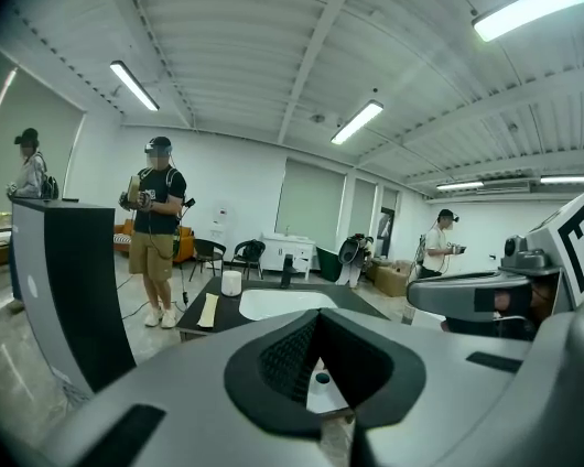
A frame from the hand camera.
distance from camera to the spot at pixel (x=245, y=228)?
approximately 135.5 in

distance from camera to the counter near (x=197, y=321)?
approximately 19.2 in

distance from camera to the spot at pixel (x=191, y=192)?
approximately 122.7 in

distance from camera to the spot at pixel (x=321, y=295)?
approximately 34.8 in

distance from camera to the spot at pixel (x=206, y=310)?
approximately 21.1 in

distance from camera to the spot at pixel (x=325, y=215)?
approximately 155.4 in

